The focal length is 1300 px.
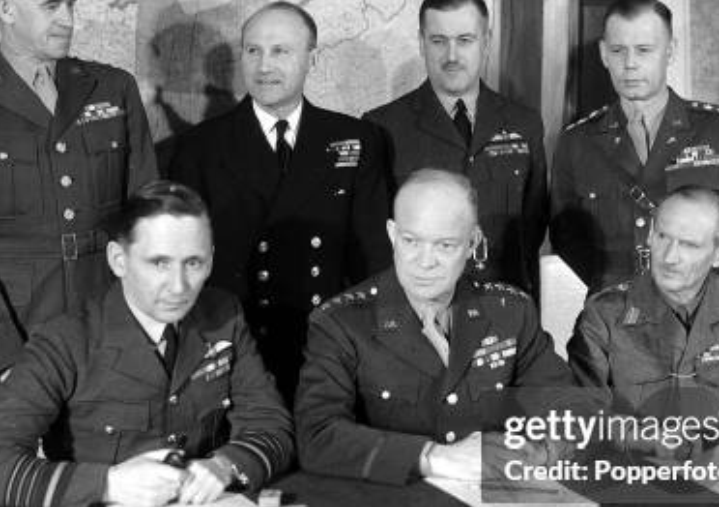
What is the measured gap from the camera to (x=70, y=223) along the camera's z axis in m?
3.35

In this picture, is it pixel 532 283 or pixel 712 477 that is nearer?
pixel 712 477

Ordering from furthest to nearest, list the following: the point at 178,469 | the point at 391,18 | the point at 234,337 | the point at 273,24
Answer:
the point at 391,18 > the point at 273,24 > the point at 234,337 > the point at 178,469

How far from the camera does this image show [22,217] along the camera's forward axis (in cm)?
331

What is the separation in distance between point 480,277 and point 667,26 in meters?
0.92

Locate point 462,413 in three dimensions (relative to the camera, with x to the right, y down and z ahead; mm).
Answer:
(239, 369, 2993)

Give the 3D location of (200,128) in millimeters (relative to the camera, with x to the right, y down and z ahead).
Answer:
(-442, -345, 3632)

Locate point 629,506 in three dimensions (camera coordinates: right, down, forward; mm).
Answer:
(529, 495, 2530)

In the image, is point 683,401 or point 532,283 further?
point 532,283

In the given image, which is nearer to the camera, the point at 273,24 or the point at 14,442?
the point at 14,442

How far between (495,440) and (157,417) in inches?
28.7

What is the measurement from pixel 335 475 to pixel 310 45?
1360mm

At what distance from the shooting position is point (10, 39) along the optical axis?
3.33 meters

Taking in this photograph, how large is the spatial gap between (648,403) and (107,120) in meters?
1.56

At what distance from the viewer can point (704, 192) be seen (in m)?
3.21

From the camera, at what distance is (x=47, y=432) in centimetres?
278

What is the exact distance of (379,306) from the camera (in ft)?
9.81

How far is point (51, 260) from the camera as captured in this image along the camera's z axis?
10.9 feet

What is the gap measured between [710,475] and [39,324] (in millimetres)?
1546

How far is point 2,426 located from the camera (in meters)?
2.61

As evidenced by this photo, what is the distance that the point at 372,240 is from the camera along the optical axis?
3.65 meters

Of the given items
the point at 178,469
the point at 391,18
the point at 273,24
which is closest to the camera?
the point at 178,469

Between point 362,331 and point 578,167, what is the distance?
1.26 metres
